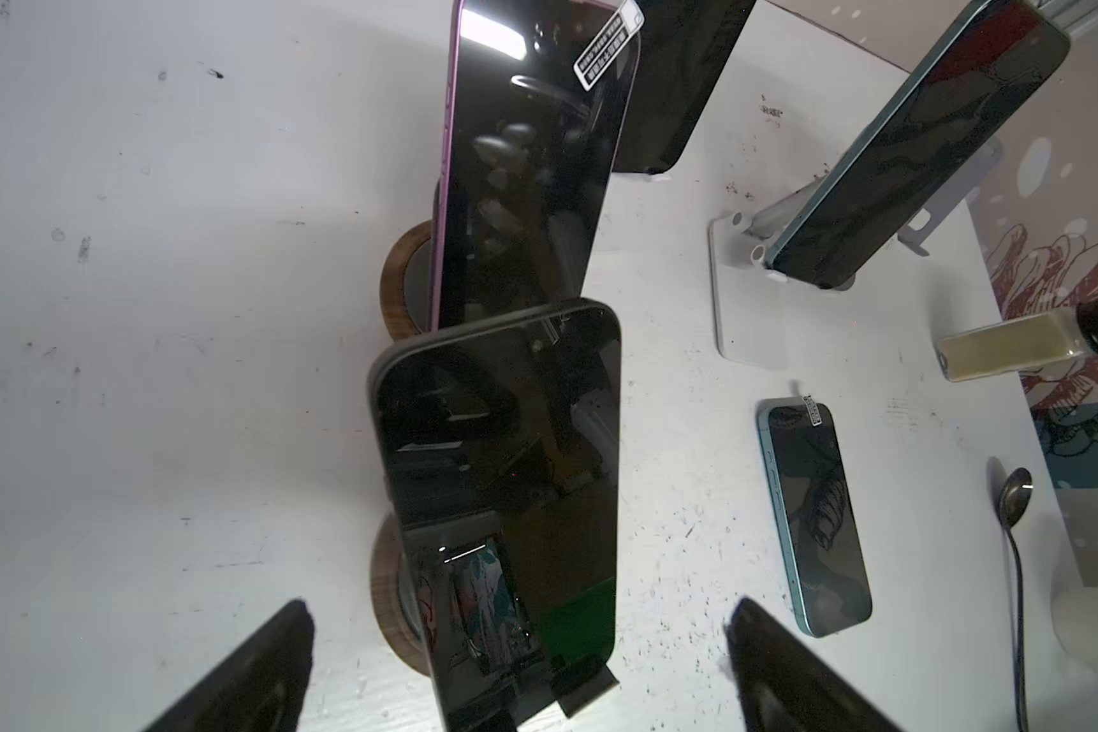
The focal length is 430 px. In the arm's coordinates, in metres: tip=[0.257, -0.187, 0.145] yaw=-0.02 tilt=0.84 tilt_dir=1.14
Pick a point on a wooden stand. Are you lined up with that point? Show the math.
Wooden stand: at (387, 596)
Where the gripper would land if it went straight down: (469, 590)
Error right in the image ≈ -0.011 m
Error up in the image ≈ -0.014 m
Image right, in the arm's axes = (cos(yaw), sin(yaw)) = (cos(-0.02), sin(-0.02)) = (1.000, -0.020)
Image up, in the arm's axes = (-sin(yaw), cos(yaw)) = (0.020, 1.000)
Move = error right × image right + error up × image up = -0.011 × (1.000, -0.020) + (-0.014) × (0.020, 1.000) = (-0.011, -0.014) m
Target = tip + move = (0.257, -0.187) + (-0.011, -0.014) = (0.246, -0.201) m
Distance to move = √((-0.011)² + (-0.014)²) = 0.018 m
Lined up (within 0.02 m)? 0.018 < 0.02, so yes
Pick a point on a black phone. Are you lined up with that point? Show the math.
Black phone: at (498, 478)
Where the gripper would land if it went straight down: (469, 590)
Error right in the image ≈ 0.001 m
Error up in the image ≈ 0.030 m
Image right, in the arm's axes = (cos(yaw), sin(yaw)) = (cos(-0.02), sin(-0.02)) = (1.000, -0.020)
Image up, in the arm's axes = (-sin(yaw), cos(yaw)) = (0.020, 1.000)
Move = error right × image right + error up × image up = 0.001 × (1.000, -0.020) + 0.030 × (0.020, 1.000) = (0.002, 0.030) m
Target = tip + move = (0.257, -0.187) + (0.002, 0.030) = (0.259, -0.157) m
Distance to move = √(0.002² + 0.030²) = 0.030 m
Lined up (within 0.02 m)? 0.030 ≥ 0.02, so no
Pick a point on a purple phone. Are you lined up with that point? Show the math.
Purple phone: at (524, 166)
Where the gripper would land if it went straight down: (469, 590)
Error right in the image ≈ 0.015 m
Error up in the image ≈ 0.138 m
Image right, in the arm's axes = (cos(yaw), sin(yaw)) = (cos(-0.02), sin(-0.02)) = (1.000, -0.020)
Image up, in the arm's axes = (-sin(yaw), cos(yaw)) = (0.020, 1.000)
Move = error right × image right + error up × image up = 0.015 × (1.000, -0.020) + 0.138 × (0.020, 1.000) = (0.018, 0.138) m
Target = tip + move = (0.257, -0.187) + (0.018, 0.138) = (0.275, -0.049) m
Distance to move = √(0.018² + 0.138²) = 0.139 m
Lined up (within 0.02 m)? 0.139 ≥ 0.02, so no
